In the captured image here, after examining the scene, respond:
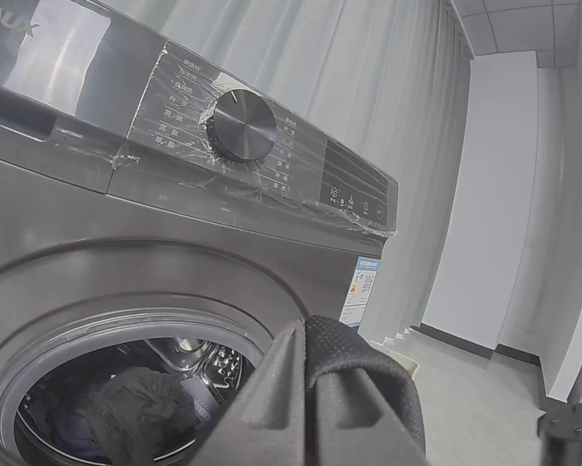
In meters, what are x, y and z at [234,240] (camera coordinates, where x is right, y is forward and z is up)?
(-0.049, 0.233, -0.007)

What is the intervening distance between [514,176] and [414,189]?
1.201 m

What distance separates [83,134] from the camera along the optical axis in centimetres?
13.7

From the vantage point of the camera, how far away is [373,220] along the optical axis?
35.2cm

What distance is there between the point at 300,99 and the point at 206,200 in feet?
2.600

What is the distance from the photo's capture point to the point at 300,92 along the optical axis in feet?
2.795

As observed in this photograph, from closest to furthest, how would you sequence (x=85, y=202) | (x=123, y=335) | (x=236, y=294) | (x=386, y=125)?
(x=85, y=202)
(x=123, y=335)
(x=236, y=294)
(x=386, y=125)

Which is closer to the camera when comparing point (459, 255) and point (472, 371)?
point (472, 371)

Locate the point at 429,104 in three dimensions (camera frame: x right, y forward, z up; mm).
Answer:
(949, 1557, 849)

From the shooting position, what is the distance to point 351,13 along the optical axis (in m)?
0.920

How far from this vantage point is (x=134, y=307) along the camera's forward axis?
20.2 centimetres

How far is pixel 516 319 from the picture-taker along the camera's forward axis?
1.881 metres

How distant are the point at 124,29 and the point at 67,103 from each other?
67 mm

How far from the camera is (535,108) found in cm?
171.5

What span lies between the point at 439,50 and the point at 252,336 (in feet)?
7.417

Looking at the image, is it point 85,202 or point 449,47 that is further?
point 449,47

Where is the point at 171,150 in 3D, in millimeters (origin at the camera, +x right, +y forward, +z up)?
(-84, 172, 55)

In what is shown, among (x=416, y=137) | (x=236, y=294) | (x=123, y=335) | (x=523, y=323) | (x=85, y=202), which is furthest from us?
(x=523, y=323)

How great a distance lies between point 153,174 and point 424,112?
181.7 cm

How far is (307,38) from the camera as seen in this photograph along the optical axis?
2.651 feet

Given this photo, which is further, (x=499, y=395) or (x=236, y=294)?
(x=499, y=395)

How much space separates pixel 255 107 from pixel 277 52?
0.729 metres

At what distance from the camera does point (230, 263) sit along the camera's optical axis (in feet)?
0.795
